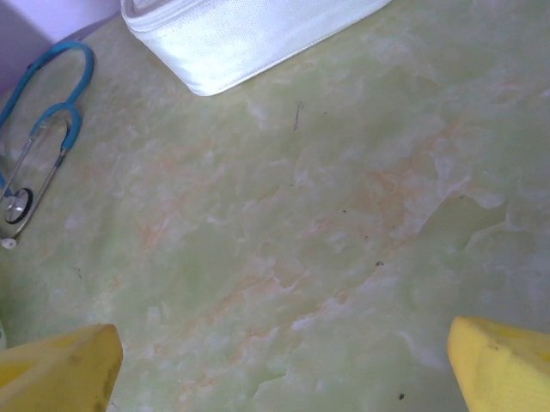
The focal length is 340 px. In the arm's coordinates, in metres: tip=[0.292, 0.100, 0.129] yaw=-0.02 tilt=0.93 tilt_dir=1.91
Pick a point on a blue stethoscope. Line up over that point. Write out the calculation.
Blue stethoscope: at (21, 206)
Where the gripper would land: (372, 344)
Error right in the image ≈ -0.386 m
Error up in the image ≈ 0.162 m
Image right, in the arm's axes = (cos(yaw), sin(yaw)) = (cos(-0.02), sin(-0.02)) = (1.000, -0.020)
Image up, in the arm's axes = (-sin(yaw), cos(yaw)) = (0.020, 1.000)
Move = error right × image right + error up × image up = -0.386 × (1.000, -0.020) + 0.162 × (0.020, 1.000) = (-0.383, 0.170) m
Goal = tip + move = (0.292, 0.100) + (-0.383, 0.170) = (-0.091, 0.270) m
Length of the move = √((-0.383)² + 0.170²) = 0.419 m
Already lined up (within 0.02 m)? 0.419 ≥ 0.02, so no
